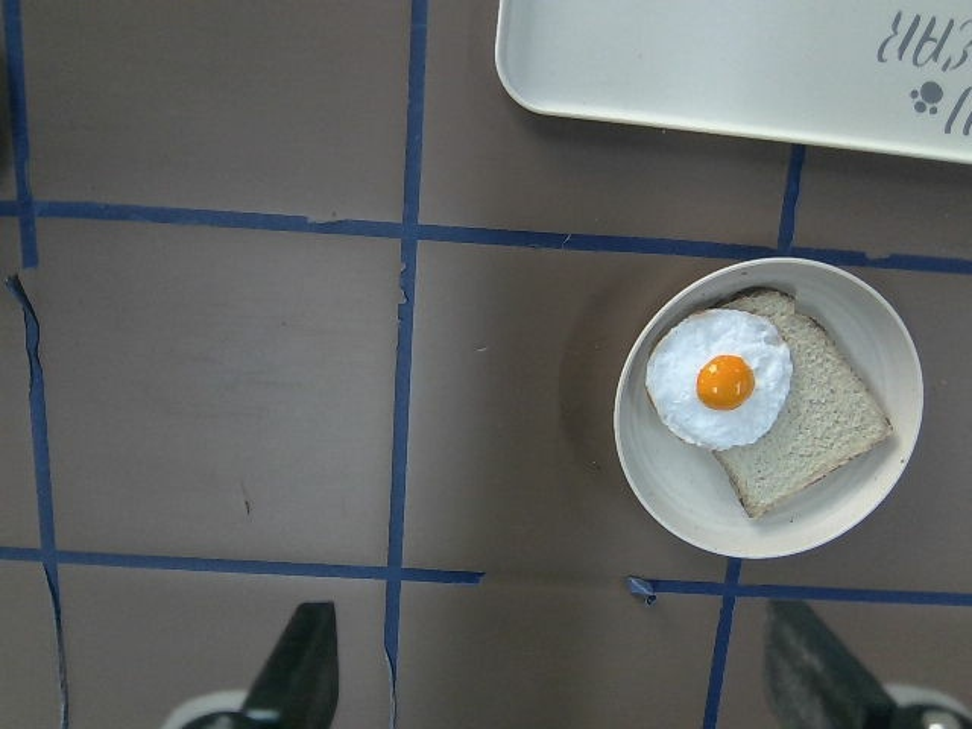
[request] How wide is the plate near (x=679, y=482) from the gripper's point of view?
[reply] 19.7cm
